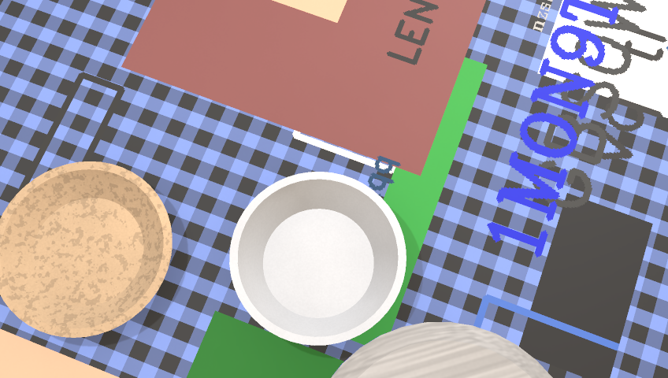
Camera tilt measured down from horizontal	73°
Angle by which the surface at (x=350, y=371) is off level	45°
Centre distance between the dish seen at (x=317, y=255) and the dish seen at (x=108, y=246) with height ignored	8 centimeters
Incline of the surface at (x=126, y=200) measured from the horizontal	38°
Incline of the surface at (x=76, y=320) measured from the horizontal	40°
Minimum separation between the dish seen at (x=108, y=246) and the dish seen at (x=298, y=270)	2 centimeters
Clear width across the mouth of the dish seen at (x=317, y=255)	6 centimeters
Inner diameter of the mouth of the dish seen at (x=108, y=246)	6 centimeters
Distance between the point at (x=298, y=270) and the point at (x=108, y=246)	7 centimeters
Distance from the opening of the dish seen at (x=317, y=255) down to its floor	1 centimeter
